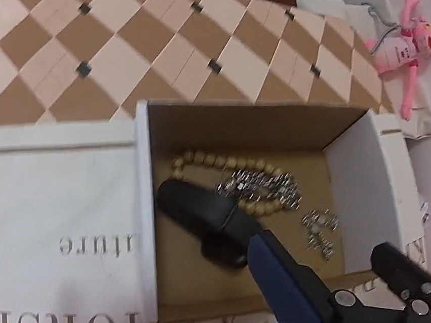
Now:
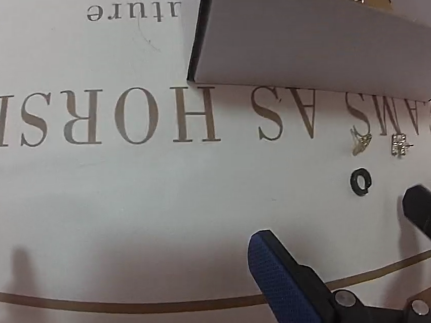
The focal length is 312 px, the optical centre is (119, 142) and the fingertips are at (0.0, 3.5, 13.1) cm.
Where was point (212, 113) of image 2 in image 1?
out of view
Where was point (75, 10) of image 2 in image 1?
[50, 241]
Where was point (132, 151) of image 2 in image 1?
out of view
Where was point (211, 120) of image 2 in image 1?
out of view
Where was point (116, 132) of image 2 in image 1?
out of view
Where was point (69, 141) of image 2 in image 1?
out of view
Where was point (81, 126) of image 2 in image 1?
out of view
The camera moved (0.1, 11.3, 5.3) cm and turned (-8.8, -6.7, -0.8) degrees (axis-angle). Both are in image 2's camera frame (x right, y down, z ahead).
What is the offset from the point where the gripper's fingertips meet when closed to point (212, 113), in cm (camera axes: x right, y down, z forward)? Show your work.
Same point in image 1: out of view, so can't triangulate
Depth ~ 14.3 cm
Right of the camera ~ 4.4 cm
Down from the camera ~ -1.4 cm
Offset = (right, down, depth) - fingertips = (4.4, -1.4, 14.3) - (0.0, 3.5, 13.1) = (4.4, -4.9, 1.2) cm
Would closing now pinch that exact spot? no
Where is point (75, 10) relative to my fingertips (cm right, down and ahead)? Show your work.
Same point in image 1: (50, 241)
Lens distortion: too large to triangulate
Depth ~ 16.9 cm
Right of the camera ~ -2.6 cm
Down from the camera ~ -7.7 cm
Offset = (right, down, depth) - fingertips = (-2.6, -7.7, 16.9) - (0.0, 3.5, 13.1) = (-2.6, -11.2, 3.8) cm
Would closing now pinch that exact spot? no
